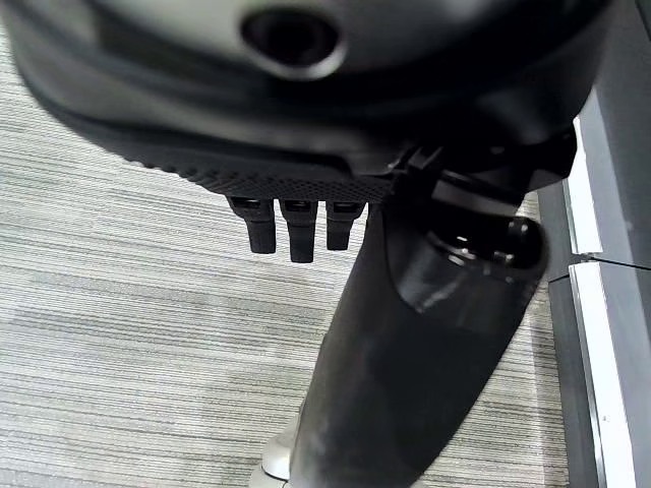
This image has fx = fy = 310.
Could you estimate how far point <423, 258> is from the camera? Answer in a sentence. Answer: The estimated depth of point <423, 258> from the camera is 6.4 centimetres.
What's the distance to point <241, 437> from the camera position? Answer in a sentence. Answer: Looking through the camera, point <241, 437> is about 51.3 centimetres away.
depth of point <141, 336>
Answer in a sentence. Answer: From where the picture was taken, point <141, 336> is about 53.5 centimetres away.
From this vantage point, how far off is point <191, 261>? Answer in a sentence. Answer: The range from the camera to point <191, 261> is 58.7 centimetres.
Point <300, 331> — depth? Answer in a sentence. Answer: Point <300, 331> appears at a camera distance of 57.7 centimetres.
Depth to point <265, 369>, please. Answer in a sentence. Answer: The camera sees point <265, 369> at a depth of 54.9 centimetres.
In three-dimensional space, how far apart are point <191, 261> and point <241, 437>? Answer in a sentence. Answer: The distance from point <191, 261> to point <241, 437> is 32.4 centimetres.
